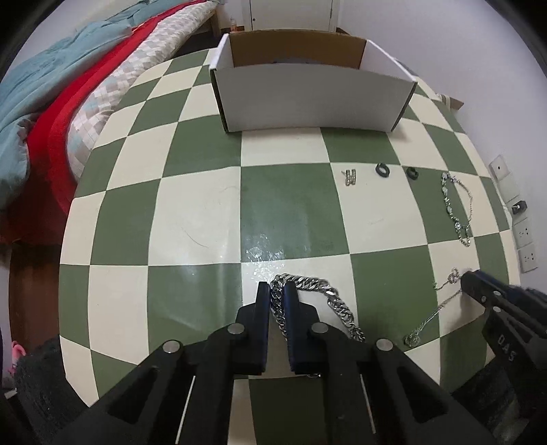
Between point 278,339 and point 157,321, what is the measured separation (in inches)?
3.45

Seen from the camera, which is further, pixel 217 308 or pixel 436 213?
pixel 436 213

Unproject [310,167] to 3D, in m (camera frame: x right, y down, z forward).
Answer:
(0.030, -0.055, 0.169)

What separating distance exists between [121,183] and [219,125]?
4.67 inches

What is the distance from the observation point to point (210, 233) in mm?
149

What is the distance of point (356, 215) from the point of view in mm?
153

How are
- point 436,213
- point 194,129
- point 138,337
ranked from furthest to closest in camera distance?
point 194,129, point 436,213, point 138,337

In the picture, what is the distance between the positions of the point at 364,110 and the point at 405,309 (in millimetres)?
178

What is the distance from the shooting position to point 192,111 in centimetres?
20.2

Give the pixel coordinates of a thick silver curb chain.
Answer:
[338,306]

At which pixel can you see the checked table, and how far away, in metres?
[191,212], 0.155 metres

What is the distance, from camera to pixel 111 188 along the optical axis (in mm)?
167

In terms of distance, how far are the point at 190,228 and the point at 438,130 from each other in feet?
1.067

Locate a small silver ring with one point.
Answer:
(350,177)

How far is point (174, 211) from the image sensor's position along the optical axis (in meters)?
0.156

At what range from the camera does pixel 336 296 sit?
0.132m

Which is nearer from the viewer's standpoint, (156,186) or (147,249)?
(147,249)

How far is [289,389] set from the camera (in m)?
0.111

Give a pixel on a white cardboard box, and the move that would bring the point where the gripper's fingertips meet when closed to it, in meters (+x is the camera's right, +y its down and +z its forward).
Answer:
[315, 92], offset (0.034, -0.152, 0.016)

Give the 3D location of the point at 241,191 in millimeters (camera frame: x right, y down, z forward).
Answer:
(-27, -32, 161)

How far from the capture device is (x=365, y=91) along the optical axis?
0.465ft
